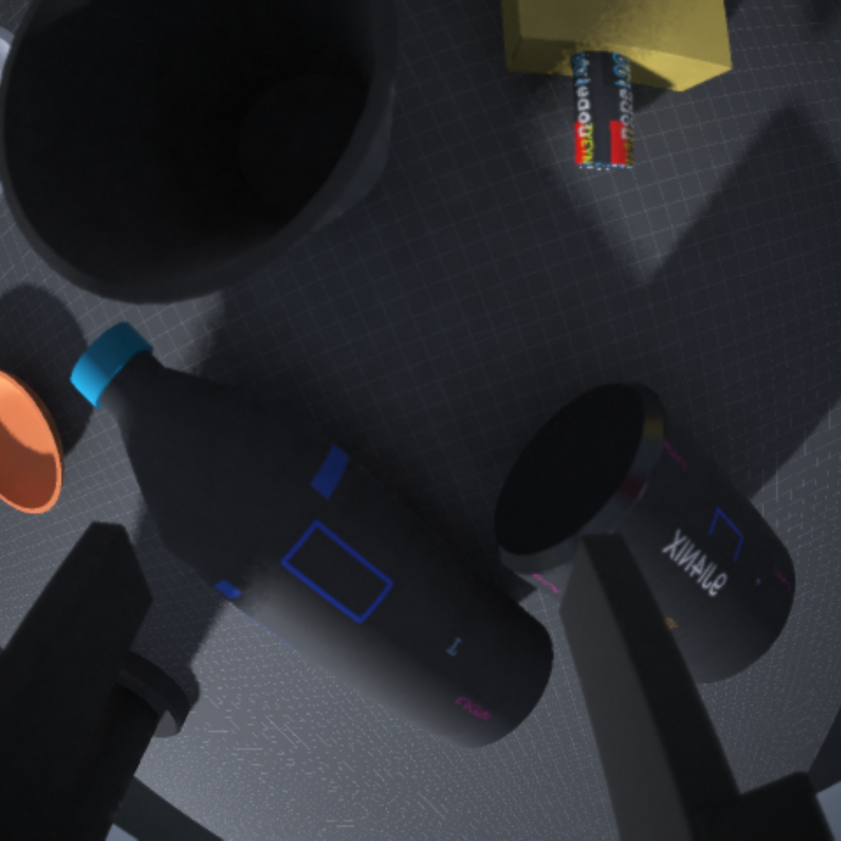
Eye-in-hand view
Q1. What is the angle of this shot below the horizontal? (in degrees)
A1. 67 degrees

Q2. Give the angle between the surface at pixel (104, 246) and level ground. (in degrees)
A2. 83 degrees

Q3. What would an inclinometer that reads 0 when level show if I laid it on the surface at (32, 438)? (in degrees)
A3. 0 degrees

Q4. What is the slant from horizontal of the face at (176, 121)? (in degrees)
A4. 83 degrees

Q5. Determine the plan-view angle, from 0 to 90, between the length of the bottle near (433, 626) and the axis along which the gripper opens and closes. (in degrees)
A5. 44 degrees

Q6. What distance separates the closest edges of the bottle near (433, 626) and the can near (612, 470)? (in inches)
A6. 0.7 in

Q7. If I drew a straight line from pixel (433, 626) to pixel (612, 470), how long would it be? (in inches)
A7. 3.0 in

